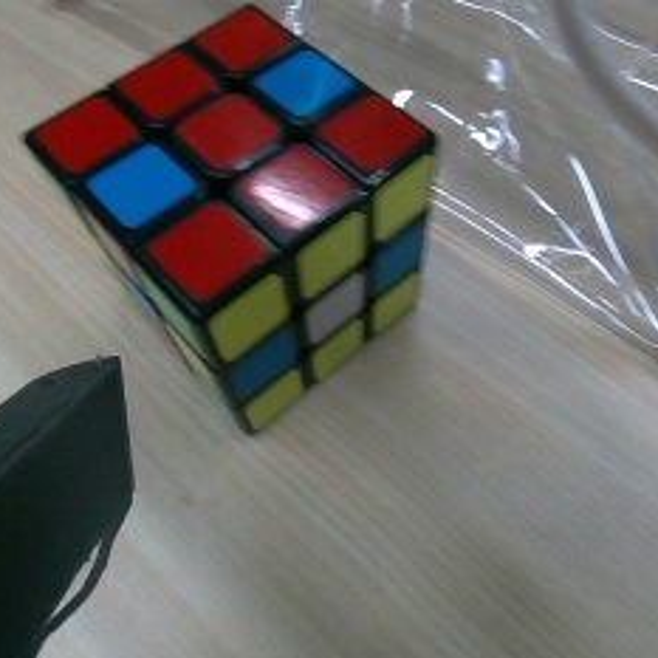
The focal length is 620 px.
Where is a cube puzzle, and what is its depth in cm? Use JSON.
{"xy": [241, 168], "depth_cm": 10.8}
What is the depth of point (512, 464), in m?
0.14
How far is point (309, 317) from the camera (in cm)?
12.1
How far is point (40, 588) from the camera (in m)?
0.07
